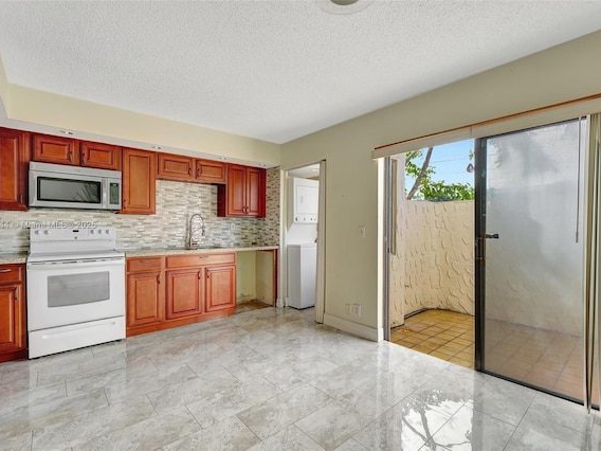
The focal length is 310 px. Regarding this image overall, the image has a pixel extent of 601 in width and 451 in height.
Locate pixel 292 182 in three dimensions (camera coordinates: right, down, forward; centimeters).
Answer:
(-12, -65, 474)

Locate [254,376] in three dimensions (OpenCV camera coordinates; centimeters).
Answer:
(-38, 125, 256)

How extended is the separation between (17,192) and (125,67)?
177 cm

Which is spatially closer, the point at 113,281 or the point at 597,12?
the point at 597,12

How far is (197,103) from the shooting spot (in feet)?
10.4

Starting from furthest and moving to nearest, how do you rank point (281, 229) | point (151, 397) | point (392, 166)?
point (281, 229) → point (392, 166) → point (151, 397)

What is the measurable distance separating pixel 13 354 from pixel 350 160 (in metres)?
3.85

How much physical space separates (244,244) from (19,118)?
3.10 m

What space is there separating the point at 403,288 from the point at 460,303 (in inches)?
41.5

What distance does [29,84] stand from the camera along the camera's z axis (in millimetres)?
2762

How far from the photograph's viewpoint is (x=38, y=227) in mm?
3323

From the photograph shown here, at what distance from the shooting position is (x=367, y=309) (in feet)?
11.2

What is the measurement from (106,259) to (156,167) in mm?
1272

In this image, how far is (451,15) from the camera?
1.84 metres

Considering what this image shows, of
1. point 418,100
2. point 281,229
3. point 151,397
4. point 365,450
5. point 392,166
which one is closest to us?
point 365,450

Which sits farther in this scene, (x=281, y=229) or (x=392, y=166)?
(x=281, y=229)

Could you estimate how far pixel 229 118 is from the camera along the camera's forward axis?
3.61 m

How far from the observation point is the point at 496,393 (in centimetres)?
229

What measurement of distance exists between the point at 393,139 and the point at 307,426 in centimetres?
263

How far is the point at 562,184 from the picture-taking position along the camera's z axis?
2244 mm

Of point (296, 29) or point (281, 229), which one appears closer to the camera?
point (296, 29)

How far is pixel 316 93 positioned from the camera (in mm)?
2934

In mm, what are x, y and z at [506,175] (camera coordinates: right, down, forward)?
(1664, -406, 2509)
